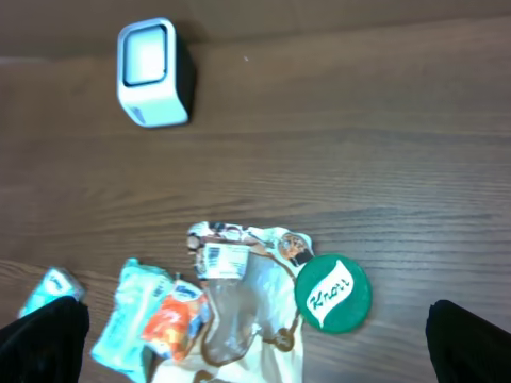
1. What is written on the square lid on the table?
The lid is round, and it says Knorr.
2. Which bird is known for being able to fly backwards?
The hummingbird.
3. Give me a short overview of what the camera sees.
A dark brown wooden surface holds a small group of items near the bottom of the view, including colourful packets, a printed wrapper and a round lid. A white and black boxy device sits by itself towards the top left. Dark gripper tips show at the lower left and right edges.
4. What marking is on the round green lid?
It has the word Knorr in green on a white leaf-like shape.
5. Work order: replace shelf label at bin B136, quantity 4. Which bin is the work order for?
The work order is for bin B136.
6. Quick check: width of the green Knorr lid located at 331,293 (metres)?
0.064 metres
